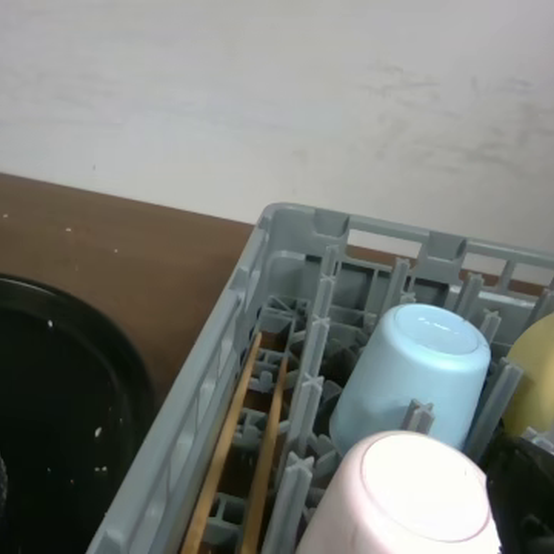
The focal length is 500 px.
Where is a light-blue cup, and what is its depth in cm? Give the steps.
Pixel: (422, 363)
Opposite edges: (354, 368), (474, 407)
Apparent span = sqrt((474 - 354)**2 + (407 - 368)**2) = 126 px
Actual span ~ 6.2 cm
Distance from the camera = focal length * actual span / apparent span = 500 * 6.2 / 126 = 24.6 cm
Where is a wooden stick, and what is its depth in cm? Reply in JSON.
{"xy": [203, 505], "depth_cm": 25.5}
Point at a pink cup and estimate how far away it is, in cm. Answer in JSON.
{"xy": [405, 502], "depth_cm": 16.7}
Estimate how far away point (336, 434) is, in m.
0.293
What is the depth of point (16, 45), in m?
0.607
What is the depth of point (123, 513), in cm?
16.0
